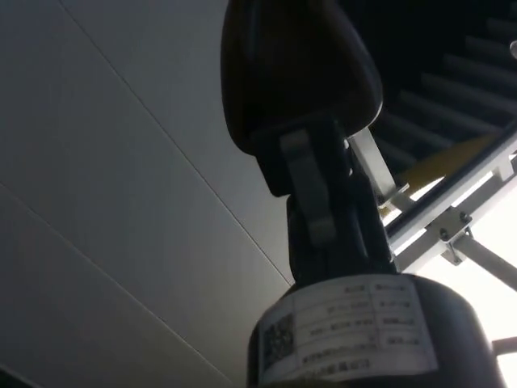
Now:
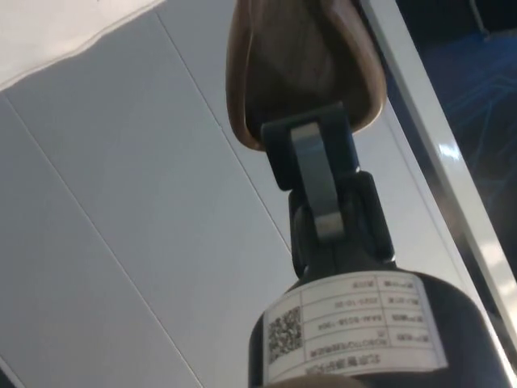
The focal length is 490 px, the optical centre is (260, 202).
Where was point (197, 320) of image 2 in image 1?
[82, 210]
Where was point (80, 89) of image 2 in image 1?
out of view
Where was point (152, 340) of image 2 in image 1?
[39, 238]
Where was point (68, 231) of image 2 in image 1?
out of view
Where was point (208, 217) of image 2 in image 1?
[68, 105]
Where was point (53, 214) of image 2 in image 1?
out of view
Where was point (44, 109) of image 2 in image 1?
out of view
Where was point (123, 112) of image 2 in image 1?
out of view
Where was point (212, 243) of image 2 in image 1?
[79, 132]
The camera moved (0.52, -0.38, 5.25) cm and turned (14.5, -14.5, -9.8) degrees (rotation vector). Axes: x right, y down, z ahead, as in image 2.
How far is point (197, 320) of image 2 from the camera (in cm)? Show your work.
In image 1: (82, 210)
Lens distortion: small
Without the rotation = (82, 210) rotated by (-14.5, 14.5, 9.8) degrees = (201, 313)
Disparity in y = 313 − 320 = -7 px, too small to triangulate
Depth by eye ≈ 134.0 cm
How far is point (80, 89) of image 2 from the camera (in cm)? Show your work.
In image 1: out of view, so can't triangulate
Depth by eye ≈ 108.2 cm
